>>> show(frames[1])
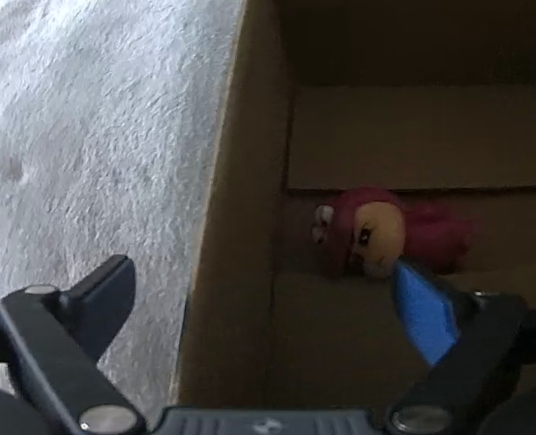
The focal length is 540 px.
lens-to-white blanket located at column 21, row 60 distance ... 36.3cm
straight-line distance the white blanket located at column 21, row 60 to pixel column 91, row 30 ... 6.0cm
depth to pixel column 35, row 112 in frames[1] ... 32.4cm
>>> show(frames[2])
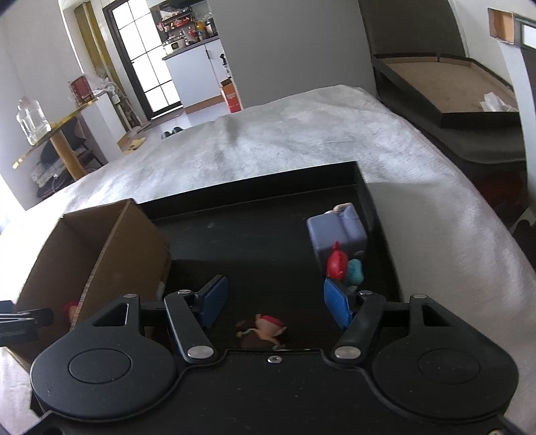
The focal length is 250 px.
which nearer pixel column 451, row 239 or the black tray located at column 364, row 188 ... pixel column 451, row 239
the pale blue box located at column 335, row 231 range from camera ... 19.5cm
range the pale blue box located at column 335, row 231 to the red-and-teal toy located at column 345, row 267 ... 4.1cm
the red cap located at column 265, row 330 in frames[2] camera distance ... 16.9cm
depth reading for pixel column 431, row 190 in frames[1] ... 23.0cm
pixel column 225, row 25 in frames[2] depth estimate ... 106.2cm
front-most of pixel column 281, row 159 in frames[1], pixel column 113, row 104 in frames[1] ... pixel column 281, row 159 in frames[1]
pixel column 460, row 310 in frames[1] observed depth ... 10.3cm
